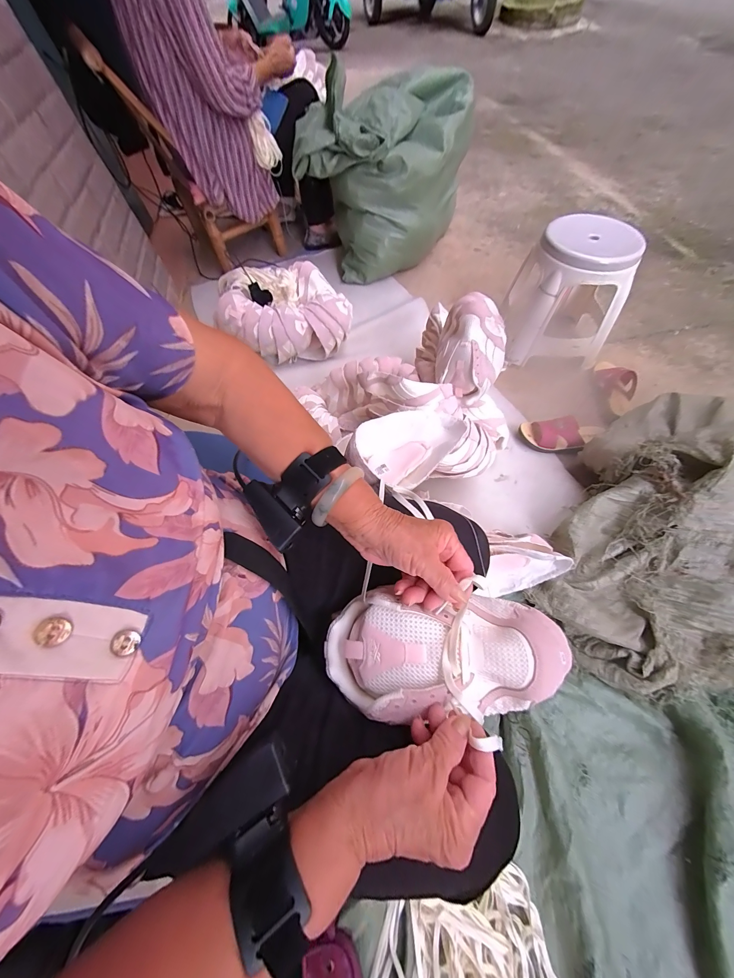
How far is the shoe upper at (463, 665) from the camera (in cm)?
30.3
